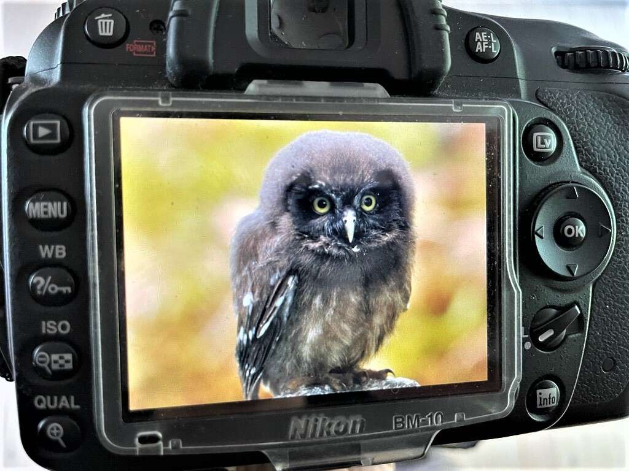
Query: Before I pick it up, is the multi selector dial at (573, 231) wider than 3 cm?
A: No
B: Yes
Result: A
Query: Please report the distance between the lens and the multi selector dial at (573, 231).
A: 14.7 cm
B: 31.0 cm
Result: A
